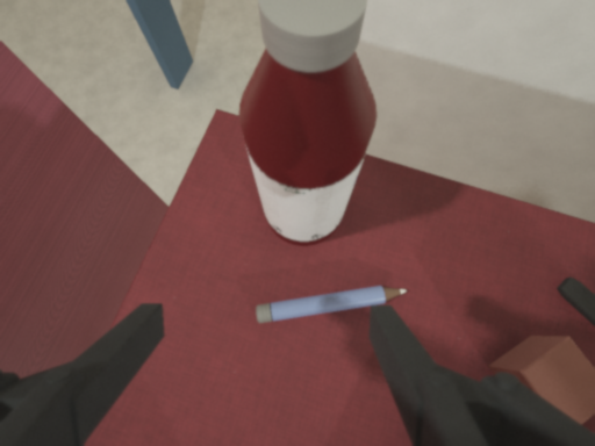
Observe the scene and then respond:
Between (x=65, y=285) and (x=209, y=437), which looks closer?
(x=209, y=437)

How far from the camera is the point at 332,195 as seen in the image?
167 millimetres

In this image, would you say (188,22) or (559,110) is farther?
(188,22)

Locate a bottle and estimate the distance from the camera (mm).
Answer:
(308, 115), 118 mm

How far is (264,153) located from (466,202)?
185 mm

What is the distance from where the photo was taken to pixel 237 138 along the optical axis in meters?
0.277

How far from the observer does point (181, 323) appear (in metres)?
0.235

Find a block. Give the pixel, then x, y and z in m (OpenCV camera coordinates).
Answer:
(553,373), at (0.139, 0.082, 0.191)

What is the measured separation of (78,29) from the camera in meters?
1.491

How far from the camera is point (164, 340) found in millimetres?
231

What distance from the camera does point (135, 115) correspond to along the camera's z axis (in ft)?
4.471

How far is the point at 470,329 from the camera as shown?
0.233 meters

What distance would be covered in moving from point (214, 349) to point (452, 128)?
1.713ft

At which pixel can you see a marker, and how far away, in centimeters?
(324, 303), 22.7 centimeters

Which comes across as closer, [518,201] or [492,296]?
[492,296]

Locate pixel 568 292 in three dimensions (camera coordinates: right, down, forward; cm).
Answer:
(17.9, 4.6, 23.3)

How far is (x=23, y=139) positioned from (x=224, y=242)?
0.290 meters

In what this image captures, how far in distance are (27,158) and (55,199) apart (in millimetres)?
70

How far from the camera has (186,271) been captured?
245 millimetres

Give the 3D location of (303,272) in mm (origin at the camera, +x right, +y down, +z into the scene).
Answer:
(4, 34, 245)
